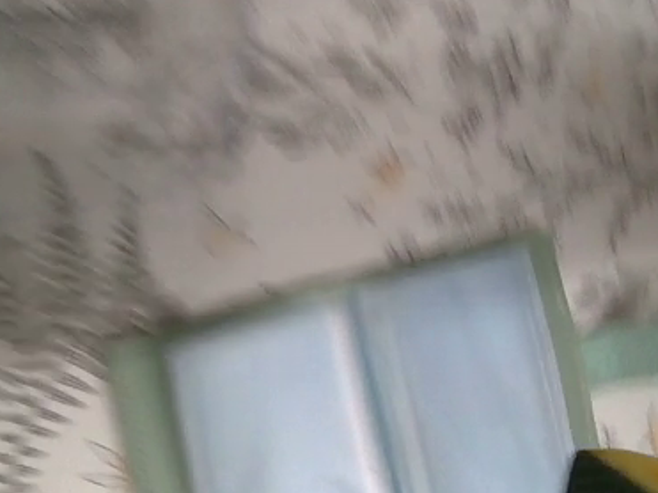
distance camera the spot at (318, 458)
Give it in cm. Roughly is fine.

Roughly 21 centimeters

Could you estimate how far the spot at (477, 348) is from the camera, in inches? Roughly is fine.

Roughly 9 inches

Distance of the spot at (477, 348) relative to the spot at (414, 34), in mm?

Roughly 109 millimeters

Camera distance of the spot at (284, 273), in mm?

Roughly 214 millimeters

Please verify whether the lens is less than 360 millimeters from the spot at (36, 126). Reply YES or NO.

YES

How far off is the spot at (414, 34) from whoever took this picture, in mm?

Roughly 242 millimeters

